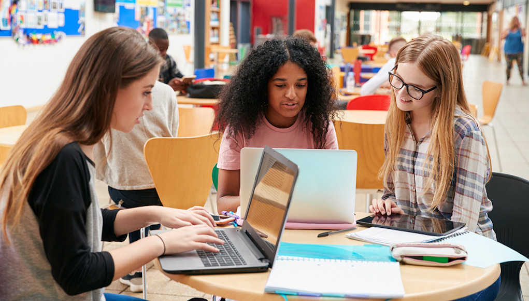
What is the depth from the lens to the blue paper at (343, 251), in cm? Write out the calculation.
Opposite edges: (278, 250), (391, 253)
Real span across the line of sight: about 29.7 cm
Span in the image = sqrt((391 - 278)^2 + (253 - 250)^2) = 113 px
Focal length: about 510 px
Depth = focal length * real span / span in the image = 510 * 29.7 / 113 = 134.0 cm
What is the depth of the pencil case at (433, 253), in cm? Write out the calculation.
Opposite edges: (391, 254), (467, 254)
Real span across the line of sight: about 19.0 cm
Span in the image = 467 - 391 = 76 px
Depth = focal length * real span / span in the image = 510 * 19.0 / 76 = 127.5 cm
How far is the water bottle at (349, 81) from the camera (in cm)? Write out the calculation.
Opposite edges: (350, 71), (350, 92)
Real span across the line of sight: about 24.1 cm
Span in the image = 92 - 71 = 21 px
Depth = focal length * real span / span in the image = 510 * 24.1 / 21 = 585.3 cm
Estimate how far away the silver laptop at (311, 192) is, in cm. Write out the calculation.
Opposite edges: (240, 184), (355, 187)
Real span across the line of sight: about 33.2 cm
Span in the image = sqrt((355 - 240)^2 + (187 - 184)^2) = 115 px
Depth = focal length * real span / span in the image = 510 * 33.2 / 115 = 147.2 cm
